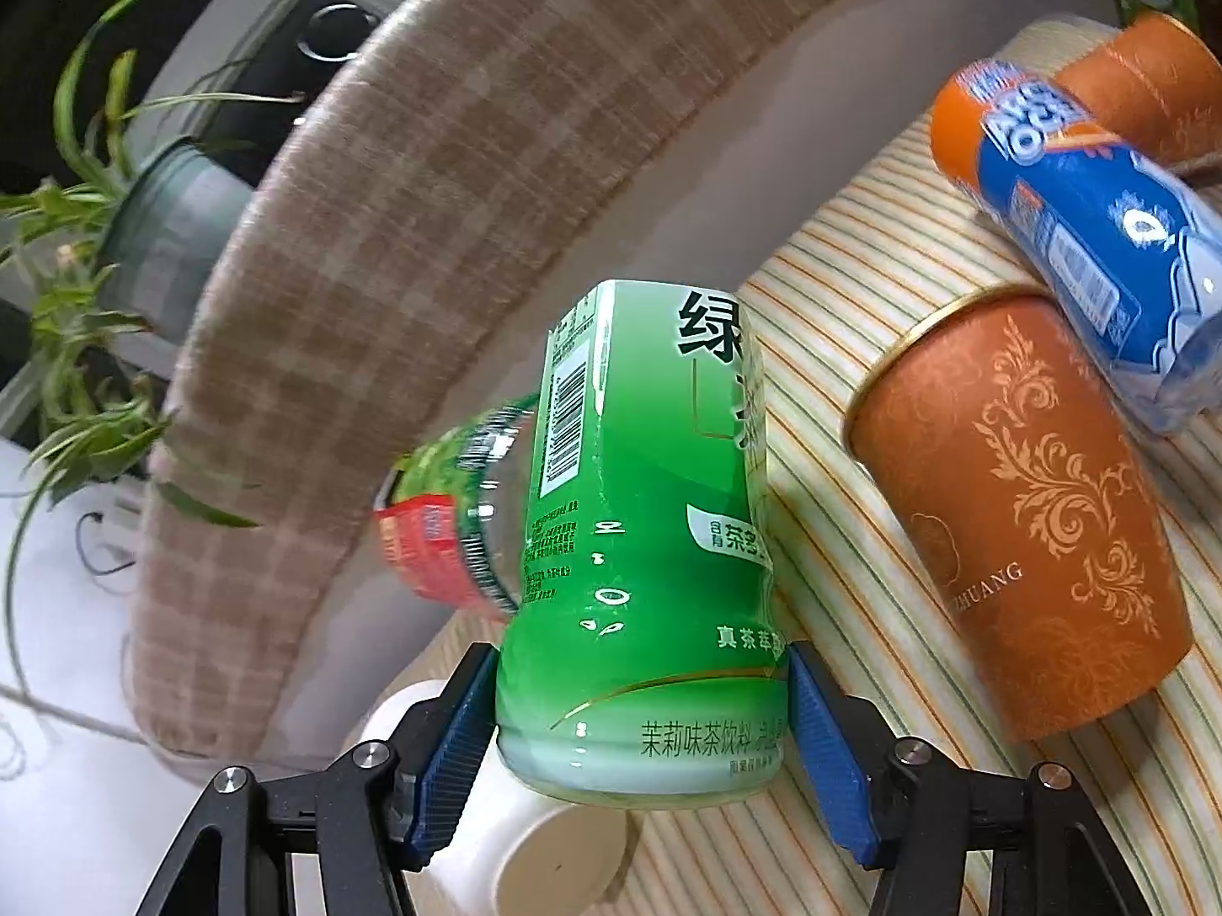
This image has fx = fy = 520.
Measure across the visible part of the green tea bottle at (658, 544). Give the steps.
Real span ≈ 5.2 cm
Endpoints: (523, 544), (766, 544)
Span in pixels = 766 − 523 = 243 px
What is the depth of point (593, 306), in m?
0.119
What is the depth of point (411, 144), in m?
0.147
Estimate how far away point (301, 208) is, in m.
0.143
